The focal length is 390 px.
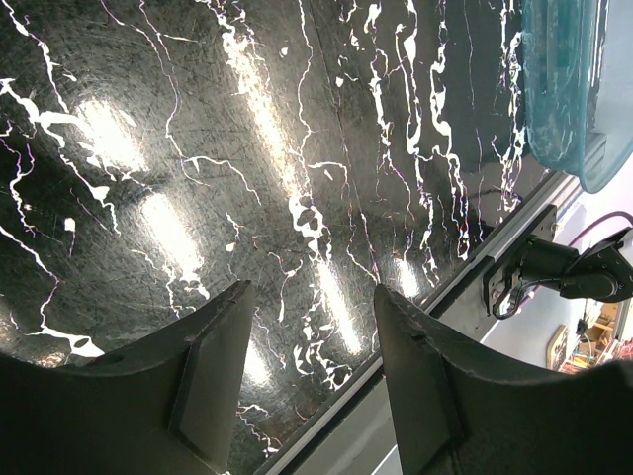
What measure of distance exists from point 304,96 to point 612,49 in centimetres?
57.7

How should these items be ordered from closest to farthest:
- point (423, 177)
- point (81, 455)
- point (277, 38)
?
point (81, 455) → point (277, 38) → point (423, 177)

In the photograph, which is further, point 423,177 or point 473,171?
point 473,171

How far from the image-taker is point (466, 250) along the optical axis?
1.505ft

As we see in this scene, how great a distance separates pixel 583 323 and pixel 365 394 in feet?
2.66

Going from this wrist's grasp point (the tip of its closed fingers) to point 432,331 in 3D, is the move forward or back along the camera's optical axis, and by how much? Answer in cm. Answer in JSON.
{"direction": "back", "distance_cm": 5.5}

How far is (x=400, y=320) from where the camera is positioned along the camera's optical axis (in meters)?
0.11

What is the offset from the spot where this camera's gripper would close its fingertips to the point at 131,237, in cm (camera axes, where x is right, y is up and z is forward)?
(-9.9, 2.2, 5.8)

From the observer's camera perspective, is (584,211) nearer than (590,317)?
Yes

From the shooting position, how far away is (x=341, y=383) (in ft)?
1.22

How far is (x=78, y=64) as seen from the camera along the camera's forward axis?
172 mm

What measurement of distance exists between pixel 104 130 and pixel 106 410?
0.17 m

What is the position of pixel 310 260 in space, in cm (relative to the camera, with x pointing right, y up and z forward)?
(-0.6, -1.5, 29.8)

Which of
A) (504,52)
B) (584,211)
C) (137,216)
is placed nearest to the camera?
(137,216)

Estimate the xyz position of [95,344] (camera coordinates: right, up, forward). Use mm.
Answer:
(-123, -57, 211)

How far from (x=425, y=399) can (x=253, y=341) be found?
0.22 m

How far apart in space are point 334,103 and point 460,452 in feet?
0.80

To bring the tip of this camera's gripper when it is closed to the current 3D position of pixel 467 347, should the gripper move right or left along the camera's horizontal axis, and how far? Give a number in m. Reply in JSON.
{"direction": "right", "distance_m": 0.035}

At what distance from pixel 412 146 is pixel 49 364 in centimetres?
30.2

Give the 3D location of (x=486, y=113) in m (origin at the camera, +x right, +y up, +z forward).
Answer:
(0.176, 0.134, 0.402)

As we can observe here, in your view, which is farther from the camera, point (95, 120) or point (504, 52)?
point (504, 52)

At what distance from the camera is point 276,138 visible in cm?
24.8

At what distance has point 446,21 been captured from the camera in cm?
32.3

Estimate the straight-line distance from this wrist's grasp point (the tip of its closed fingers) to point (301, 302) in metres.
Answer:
0.16

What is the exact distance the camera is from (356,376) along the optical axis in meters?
0.38

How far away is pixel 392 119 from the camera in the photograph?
31.3 cm

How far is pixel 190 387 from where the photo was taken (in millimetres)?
78
